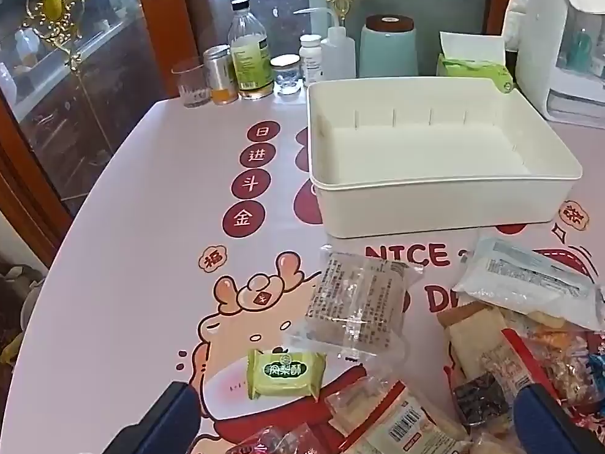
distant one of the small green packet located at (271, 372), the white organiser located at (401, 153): white organiser
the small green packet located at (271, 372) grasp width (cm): 4.0
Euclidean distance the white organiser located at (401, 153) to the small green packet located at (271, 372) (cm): 35.1
